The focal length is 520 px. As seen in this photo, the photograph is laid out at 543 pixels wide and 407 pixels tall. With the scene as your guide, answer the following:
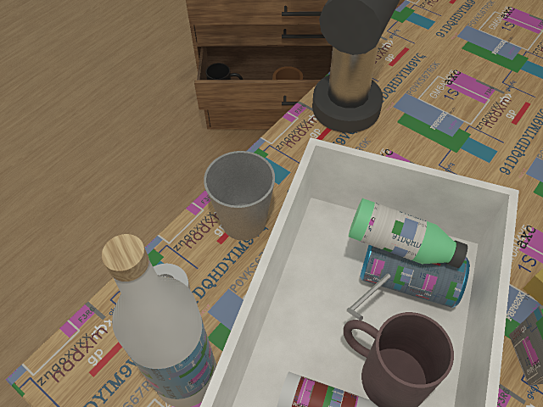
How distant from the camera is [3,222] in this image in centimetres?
166.0

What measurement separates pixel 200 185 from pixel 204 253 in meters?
1.045

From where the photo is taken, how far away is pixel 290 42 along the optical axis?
1.544 m

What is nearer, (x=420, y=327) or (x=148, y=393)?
(x=420, y=327)

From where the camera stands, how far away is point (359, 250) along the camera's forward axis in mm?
706

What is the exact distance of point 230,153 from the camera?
0.676 meters

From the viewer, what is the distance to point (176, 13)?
2265 millimetres

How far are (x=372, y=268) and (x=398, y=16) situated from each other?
587 millimetres

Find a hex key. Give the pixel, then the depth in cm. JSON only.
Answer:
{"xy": [366, 296], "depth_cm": 58.0}

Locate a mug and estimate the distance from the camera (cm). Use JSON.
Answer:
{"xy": [405, 356], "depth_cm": 61.9}

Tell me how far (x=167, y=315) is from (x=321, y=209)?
364mm

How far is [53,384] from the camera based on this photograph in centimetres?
61.2

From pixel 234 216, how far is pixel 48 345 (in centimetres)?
27.9

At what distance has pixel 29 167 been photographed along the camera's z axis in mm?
1787

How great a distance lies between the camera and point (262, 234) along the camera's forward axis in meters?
0.725

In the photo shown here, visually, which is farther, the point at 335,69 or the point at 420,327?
the point at 335,69

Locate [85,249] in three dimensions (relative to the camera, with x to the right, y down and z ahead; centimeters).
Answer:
(-57.7, 14.3, 160.0)

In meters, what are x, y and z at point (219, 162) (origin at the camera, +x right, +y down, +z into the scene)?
(-0.068, -0.054, 0.675)

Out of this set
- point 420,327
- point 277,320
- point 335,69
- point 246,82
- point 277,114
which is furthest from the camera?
point 277,114
